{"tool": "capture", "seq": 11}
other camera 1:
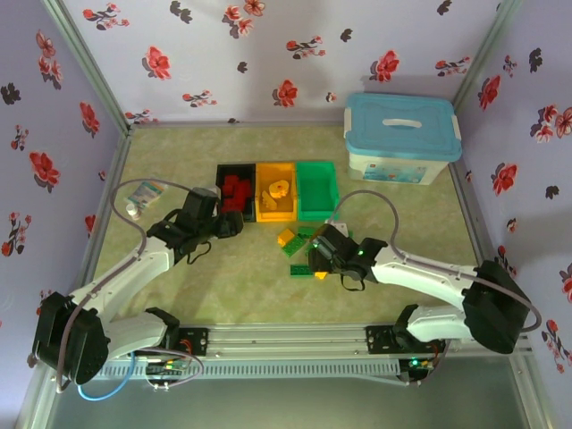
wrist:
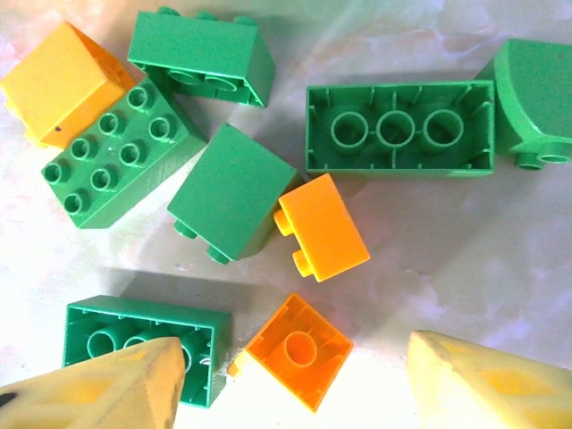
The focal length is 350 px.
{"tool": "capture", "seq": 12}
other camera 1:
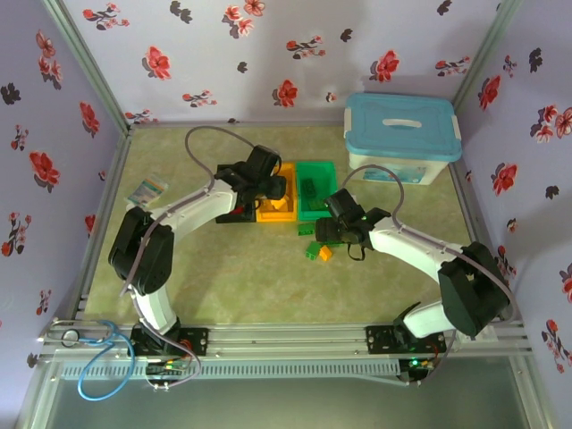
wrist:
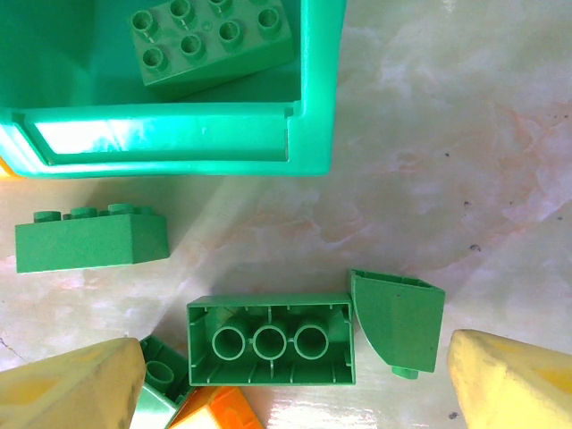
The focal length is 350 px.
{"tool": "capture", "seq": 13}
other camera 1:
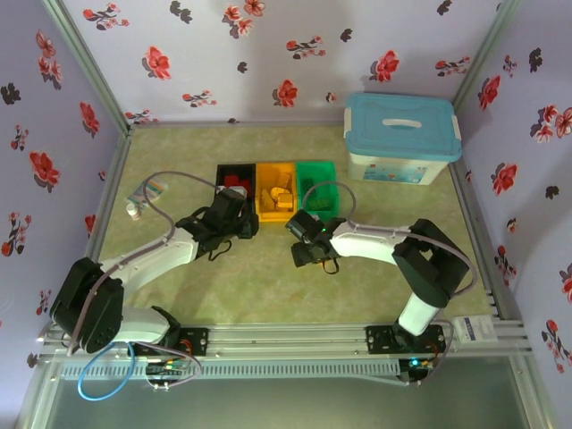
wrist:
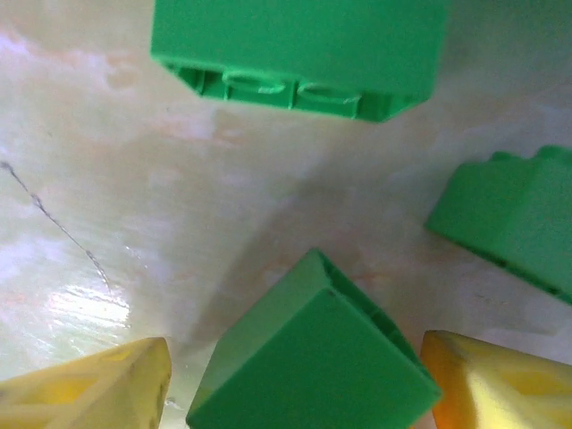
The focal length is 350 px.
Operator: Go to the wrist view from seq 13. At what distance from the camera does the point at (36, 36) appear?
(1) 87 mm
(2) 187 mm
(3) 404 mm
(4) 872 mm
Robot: 1
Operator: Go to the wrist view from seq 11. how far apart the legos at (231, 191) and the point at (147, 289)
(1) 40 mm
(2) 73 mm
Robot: 2
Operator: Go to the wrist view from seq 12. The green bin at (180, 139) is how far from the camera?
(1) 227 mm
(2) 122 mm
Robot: 2
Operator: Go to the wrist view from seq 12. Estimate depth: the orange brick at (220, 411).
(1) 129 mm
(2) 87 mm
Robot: 1
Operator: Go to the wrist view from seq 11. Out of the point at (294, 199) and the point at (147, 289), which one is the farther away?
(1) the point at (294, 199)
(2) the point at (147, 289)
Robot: 2
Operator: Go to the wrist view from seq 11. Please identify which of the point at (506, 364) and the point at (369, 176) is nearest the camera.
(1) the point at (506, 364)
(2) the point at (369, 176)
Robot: 1
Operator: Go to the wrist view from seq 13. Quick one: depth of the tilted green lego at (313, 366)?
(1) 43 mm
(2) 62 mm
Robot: 2
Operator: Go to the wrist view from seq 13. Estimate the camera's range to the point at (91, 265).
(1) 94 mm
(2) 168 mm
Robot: 1
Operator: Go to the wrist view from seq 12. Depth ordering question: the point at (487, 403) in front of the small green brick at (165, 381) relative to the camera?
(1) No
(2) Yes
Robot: 2
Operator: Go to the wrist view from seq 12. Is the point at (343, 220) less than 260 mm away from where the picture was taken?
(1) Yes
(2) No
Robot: 1
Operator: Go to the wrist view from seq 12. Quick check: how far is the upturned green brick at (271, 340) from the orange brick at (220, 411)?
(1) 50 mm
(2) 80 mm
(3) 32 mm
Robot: 3
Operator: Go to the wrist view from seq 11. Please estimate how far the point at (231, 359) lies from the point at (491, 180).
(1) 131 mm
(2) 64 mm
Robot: 1
